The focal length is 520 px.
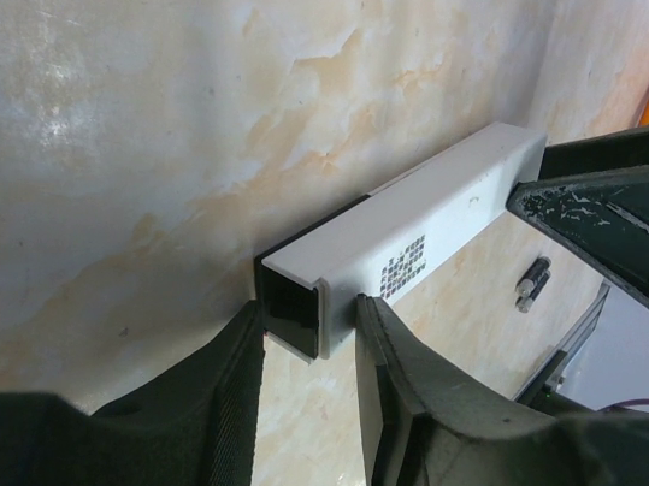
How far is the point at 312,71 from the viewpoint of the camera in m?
0.140

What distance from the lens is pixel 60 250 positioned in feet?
0.335

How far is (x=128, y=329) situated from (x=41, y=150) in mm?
47

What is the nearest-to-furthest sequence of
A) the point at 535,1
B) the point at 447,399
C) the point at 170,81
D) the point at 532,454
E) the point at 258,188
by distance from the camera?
the point at 532,454, the point at 447,399, the point at 170,81, the point at 258,188, the point at 535,1

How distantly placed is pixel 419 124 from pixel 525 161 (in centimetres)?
5.8

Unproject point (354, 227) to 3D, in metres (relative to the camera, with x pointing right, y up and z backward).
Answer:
(0.009, 0.005, -0.157)

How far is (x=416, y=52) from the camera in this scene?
6.88 inches

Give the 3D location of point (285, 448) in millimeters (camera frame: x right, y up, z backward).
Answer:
(-15, -79, -200)

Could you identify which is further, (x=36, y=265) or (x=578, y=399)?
(x=578, y=399)

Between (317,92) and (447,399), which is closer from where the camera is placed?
(447,399)

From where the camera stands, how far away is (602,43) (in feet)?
1.109

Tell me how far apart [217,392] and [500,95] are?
20.8 cm

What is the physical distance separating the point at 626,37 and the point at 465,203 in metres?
0.291

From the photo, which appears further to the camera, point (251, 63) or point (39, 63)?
point (251, 63)

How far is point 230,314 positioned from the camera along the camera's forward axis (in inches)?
5.82

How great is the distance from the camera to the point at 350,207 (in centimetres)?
17.6

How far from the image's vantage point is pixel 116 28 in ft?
0.313

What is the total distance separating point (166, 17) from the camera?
0.337 feet

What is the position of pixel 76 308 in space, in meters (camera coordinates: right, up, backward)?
(-0.053, -0.014, -0.109)

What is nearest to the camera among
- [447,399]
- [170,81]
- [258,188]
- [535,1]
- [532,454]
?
[532,454]

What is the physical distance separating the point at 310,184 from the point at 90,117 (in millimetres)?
71

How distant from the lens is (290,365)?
0.596 feet
